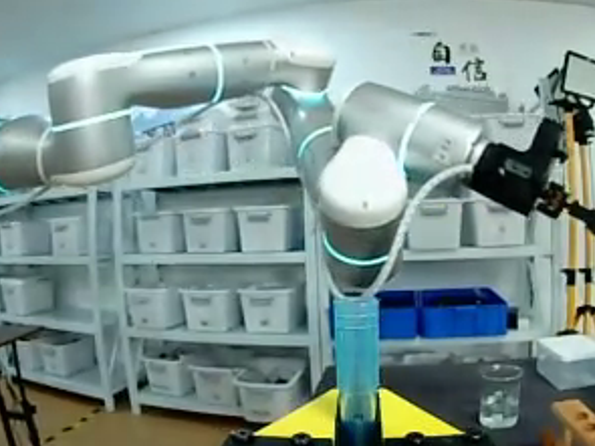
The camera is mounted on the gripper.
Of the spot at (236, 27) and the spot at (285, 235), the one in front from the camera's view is the spot at (285, 235).
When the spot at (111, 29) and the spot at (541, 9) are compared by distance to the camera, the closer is the spot at (541, 9).
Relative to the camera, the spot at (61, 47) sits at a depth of 3.03 m.
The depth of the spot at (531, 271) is 2.19 m.
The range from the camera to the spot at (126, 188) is 2.37 m.
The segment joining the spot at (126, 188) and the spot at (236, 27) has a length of 1.38 m.
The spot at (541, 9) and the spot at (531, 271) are 1.80 m apart.
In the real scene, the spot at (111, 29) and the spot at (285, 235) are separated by 2.25 m, point to point.
